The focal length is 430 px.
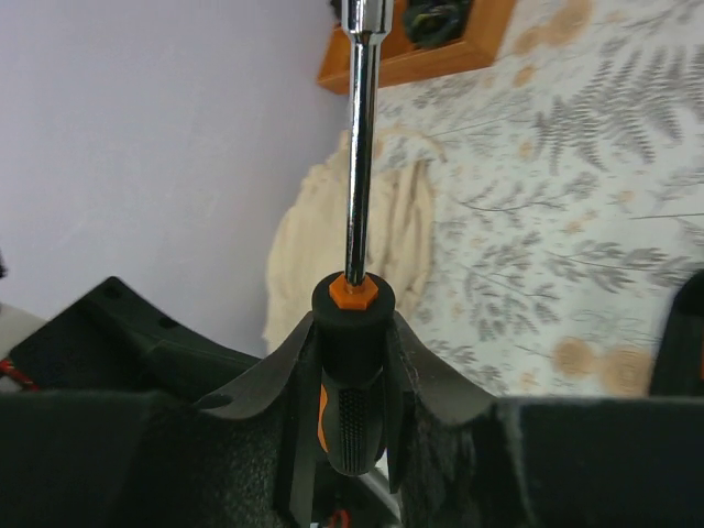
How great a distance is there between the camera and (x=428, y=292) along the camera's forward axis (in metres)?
0.449

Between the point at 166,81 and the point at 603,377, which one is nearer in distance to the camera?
the point at 603,377

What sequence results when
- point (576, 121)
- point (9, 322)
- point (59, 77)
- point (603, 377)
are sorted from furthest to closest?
point (59, 77) > point (576, 121) > point (603, 377) > point (9, 322)

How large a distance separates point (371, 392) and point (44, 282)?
1.974ft

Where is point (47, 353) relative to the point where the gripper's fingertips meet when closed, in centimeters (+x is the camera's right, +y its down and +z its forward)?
(-14.1, 2.0, 4.6)

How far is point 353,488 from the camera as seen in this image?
0.456 m

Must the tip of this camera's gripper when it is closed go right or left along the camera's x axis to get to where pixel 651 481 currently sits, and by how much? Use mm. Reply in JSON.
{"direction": "right", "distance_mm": 21}

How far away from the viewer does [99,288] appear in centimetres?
21.7

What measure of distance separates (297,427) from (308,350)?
24mm

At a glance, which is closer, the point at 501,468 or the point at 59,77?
the point at 501,468

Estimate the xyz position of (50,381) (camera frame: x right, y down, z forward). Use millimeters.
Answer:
(-138, 51, 192)

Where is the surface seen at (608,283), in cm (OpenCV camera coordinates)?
(18.1, 1.0, 30.5)

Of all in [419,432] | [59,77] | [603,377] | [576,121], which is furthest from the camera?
[59,77]

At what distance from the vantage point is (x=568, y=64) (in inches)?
14.82

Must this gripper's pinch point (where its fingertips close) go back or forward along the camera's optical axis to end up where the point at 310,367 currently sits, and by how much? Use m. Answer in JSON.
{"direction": "back", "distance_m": 0.046}

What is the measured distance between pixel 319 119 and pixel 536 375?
55.9 cm

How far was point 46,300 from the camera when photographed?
57.2 centimetres

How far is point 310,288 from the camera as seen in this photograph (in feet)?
1.968

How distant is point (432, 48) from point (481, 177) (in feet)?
0.510

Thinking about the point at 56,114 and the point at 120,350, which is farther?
the point at 56,114

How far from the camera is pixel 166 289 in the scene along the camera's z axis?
651 millimetres

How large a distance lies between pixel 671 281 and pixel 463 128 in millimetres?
263

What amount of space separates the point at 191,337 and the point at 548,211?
293 millimetres

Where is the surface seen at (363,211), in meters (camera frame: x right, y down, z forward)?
(0.002, -0.014, 0.109)

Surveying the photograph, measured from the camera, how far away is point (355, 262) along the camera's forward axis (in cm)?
11.8

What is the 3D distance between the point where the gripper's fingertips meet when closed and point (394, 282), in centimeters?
31.9

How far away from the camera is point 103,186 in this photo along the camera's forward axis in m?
0.585
